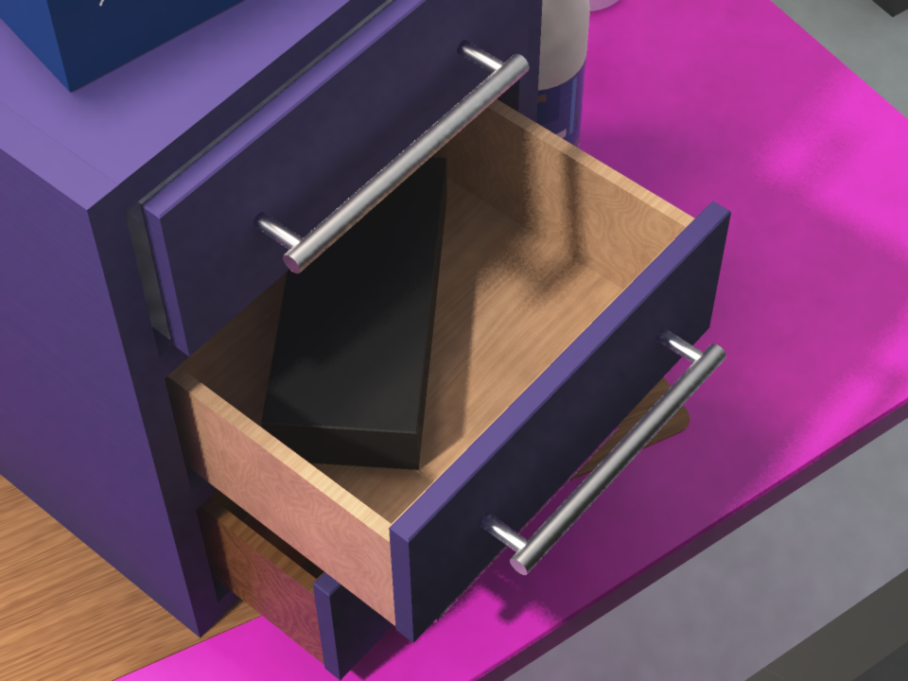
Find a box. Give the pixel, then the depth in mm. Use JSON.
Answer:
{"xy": [362, 335], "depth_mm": 960}

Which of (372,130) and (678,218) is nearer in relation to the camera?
(372,130)

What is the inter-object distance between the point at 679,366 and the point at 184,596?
14.36 inches

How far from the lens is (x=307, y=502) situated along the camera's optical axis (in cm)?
87.2

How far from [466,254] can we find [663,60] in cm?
37.2

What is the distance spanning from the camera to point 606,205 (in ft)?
3.22

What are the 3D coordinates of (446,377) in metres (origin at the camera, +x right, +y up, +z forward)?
(-0.004, -0.021, 0.989)

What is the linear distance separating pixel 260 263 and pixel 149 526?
201 millimetres

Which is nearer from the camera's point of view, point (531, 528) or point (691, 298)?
point (691, 298)

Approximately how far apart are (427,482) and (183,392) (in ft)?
0.47

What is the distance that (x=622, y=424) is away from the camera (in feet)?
3.76

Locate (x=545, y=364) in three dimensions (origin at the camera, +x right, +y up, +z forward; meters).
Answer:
(0.051, -0.014, 0.994)

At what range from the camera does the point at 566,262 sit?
1037 millimetres

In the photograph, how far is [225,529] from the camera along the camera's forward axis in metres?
0.99

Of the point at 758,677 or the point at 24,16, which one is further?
the point at 24,16

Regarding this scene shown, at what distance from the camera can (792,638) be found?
193.3 cm

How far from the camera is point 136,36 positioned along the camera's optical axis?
0.78 metres

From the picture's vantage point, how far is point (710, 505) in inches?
43.73
